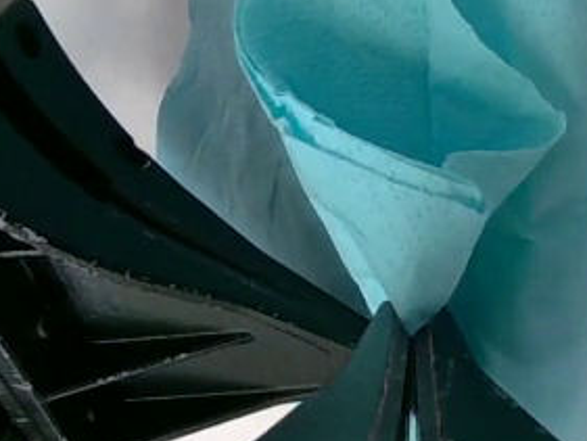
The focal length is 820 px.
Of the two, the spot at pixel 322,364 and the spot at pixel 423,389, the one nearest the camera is the spot at pixel 423,389.
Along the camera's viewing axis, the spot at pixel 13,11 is 183 millimetres out.
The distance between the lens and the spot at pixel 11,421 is 211 millimetres.
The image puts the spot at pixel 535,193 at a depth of 141 millimetres.
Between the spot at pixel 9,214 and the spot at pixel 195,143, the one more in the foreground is the spot at pixel 9,214.
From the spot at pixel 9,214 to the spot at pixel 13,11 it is 44 millimetres.
